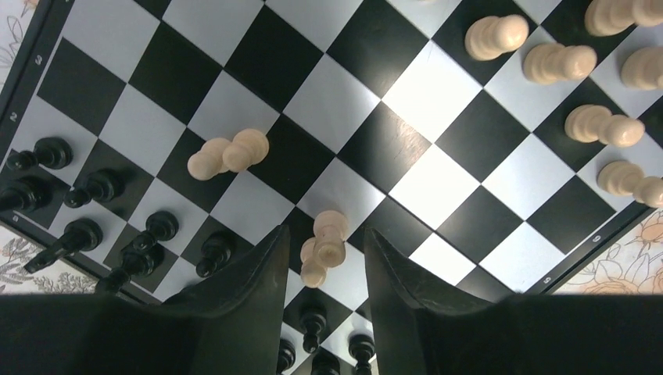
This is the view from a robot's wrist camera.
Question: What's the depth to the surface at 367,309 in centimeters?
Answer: Roughly 18.8 cm.

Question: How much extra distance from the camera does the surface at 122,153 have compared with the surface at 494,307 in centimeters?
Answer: Roughly 12.3 cm.

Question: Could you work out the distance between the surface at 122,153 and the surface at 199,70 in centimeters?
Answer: Roughly 5.7 cm.

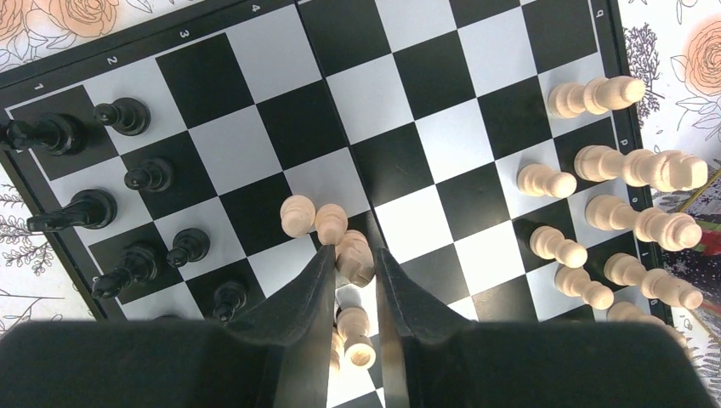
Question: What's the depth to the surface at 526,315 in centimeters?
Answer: Roughly 19.7 cm.

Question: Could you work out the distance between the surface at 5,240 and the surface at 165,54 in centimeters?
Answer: Roughly 12.3 cm.

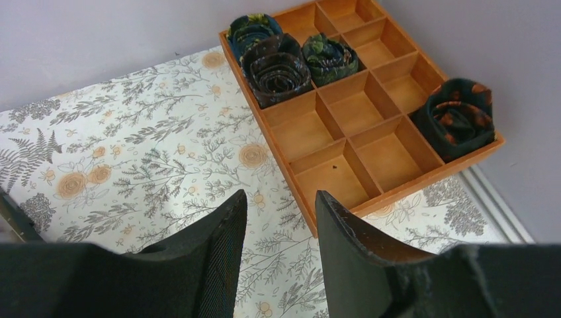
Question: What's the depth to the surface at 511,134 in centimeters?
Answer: Roughly 36.0 cm.

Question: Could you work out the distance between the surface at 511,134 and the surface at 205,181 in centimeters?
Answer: Roughly 40.4 cm.

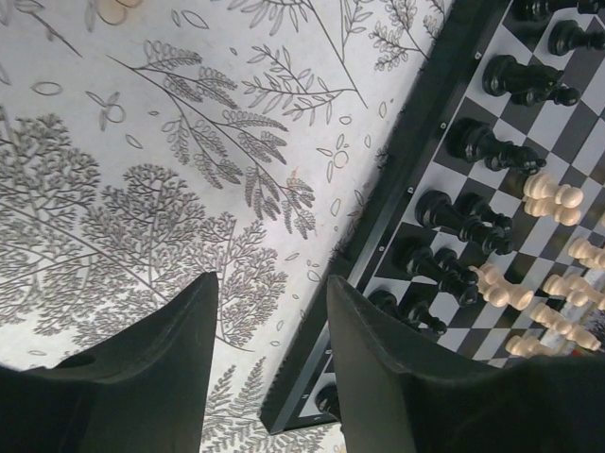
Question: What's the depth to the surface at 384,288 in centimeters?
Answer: Roughly 21.8 cm.

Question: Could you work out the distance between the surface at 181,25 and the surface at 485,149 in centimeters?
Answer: Roughly 14.0 cm.

